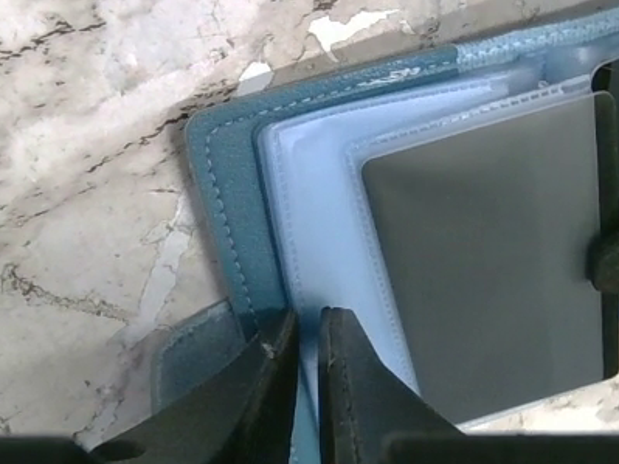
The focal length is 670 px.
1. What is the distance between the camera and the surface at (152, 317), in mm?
141
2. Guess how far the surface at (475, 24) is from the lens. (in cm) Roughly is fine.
15
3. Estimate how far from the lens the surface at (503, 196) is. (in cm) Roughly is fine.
15
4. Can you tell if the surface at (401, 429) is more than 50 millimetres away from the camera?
Yes.
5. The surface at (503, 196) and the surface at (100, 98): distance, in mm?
85
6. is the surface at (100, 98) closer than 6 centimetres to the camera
No.
